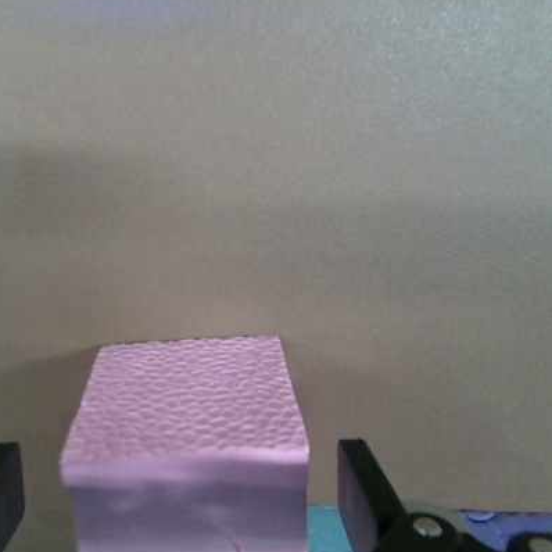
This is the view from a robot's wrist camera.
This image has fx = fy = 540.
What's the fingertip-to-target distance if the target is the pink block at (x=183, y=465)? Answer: 41 millimetres
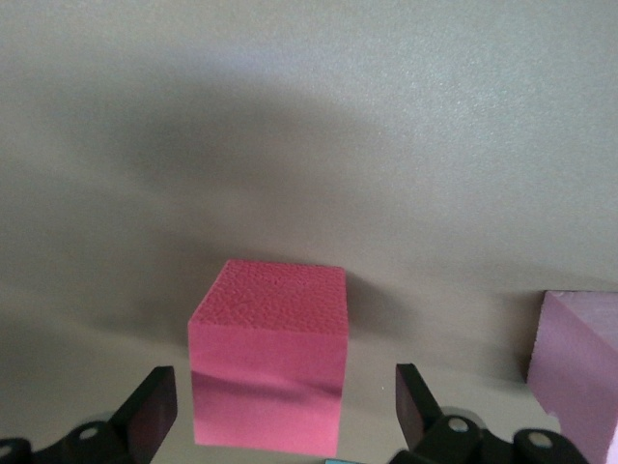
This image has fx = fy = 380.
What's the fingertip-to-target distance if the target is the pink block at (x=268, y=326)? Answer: 42 millimetres
